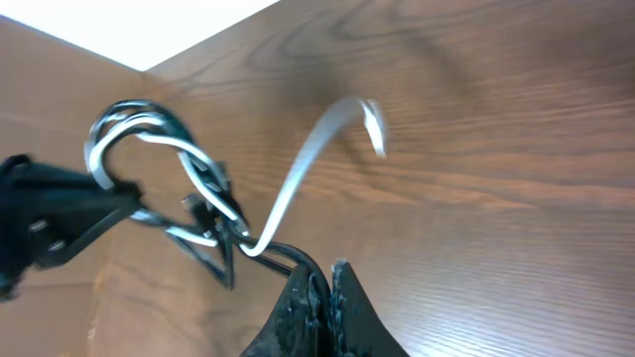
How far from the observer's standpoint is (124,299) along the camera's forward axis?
0.749 metres

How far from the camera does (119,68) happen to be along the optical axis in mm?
894

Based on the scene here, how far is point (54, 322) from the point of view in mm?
797

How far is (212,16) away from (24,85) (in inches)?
19.48

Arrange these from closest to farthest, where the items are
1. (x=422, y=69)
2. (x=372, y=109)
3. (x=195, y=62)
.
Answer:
(x=422, y=69) → (x=372, y=109) → (x=195, y=62)

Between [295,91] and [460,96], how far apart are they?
250mm

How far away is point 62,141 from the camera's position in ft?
2.626

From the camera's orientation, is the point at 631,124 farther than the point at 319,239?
No

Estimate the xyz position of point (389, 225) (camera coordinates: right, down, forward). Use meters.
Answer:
(0.084, 0.055, 0.362)

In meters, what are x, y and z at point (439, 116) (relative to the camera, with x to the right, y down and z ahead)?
(0.135, -0.065, 0.348)

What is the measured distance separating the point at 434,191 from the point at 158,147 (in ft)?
2.203

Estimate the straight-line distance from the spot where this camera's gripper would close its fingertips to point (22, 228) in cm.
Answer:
23.3

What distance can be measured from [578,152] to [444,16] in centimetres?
20.4

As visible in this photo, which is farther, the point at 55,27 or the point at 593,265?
the point at 55,27

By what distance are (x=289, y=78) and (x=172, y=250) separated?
41.7 cm

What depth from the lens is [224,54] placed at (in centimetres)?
65.6

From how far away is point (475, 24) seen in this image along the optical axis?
340 millimetres

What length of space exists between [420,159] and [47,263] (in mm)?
345

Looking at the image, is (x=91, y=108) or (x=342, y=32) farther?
(x=91, y=108)

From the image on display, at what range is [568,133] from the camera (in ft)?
0.895

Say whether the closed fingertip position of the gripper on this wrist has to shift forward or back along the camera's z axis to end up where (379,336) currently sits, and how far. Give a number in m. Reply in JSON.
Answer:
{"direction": "back", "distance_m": 0.038}

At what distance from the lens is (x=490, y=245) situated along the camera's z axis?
29.5cm

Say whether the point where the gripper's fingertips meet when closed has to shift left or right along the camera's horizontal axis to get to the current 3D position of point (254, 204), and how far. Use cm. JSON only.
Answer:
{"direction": "left", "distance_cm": 9.5}

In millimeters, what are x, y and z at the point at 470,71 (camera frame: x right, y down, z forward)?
(163, -110, 335)

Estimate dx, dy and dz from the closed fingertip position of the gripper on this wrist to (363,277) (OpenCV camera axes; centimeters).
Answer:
(5.7, 8.1, 27.6)

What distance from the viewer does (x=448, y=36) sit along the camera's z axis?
0.357m

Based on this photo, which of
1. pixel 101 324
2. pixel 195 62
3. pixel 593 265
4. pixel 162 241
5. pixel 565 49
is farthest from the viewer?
pixel 101 324
